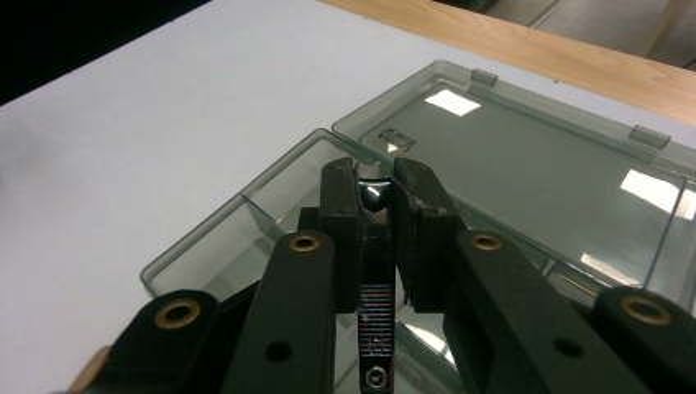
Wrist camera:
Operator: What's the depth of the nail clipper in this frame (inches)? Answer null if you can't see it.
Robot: 3.8
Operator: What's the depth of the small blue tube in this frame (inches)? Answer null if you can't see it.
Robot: null
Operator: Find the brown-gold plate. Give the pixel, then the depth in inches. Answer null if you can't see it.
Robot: null
